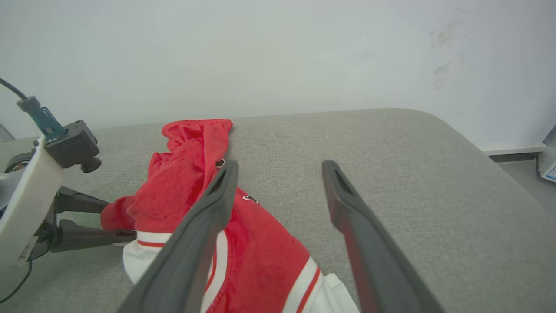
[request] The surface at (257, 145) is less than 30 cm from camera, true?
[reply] no
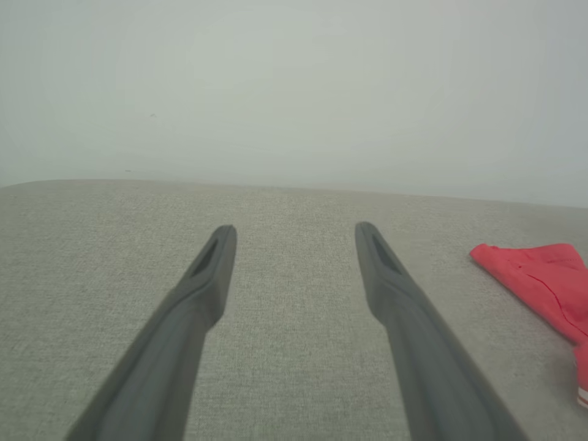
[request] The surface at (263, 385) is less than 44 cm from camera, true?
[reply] yes
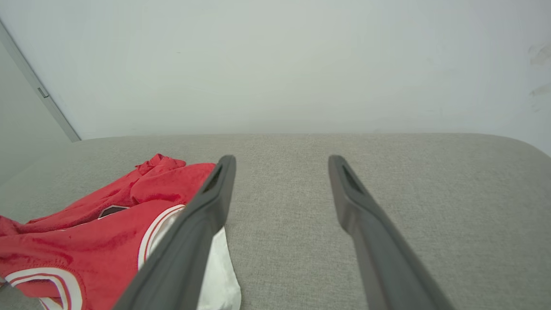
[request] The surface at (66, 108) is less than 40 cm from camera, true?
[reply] no
